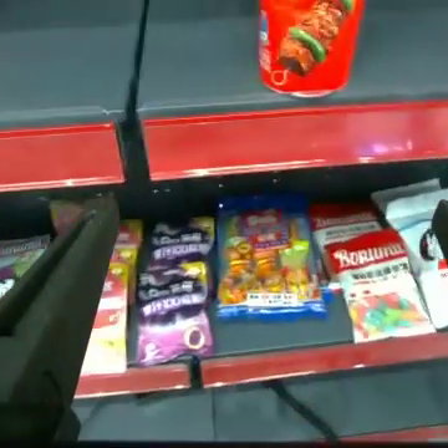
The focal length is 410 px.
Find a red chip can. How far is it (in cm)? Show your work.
Position in the image: (308, 26)
Edge pixels: (259, 48), (355, 48)
Span in the image = 355 - 259 = 96 px
True span ≈ 6.0 cm
Distance from the camera = focal length * true span / span in the image = 410 * 6.0 / 96 = 25.6 cm
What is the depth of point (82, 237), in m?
0.105
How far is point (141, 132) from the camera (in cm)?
26.9
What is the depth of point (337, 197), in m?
0.764
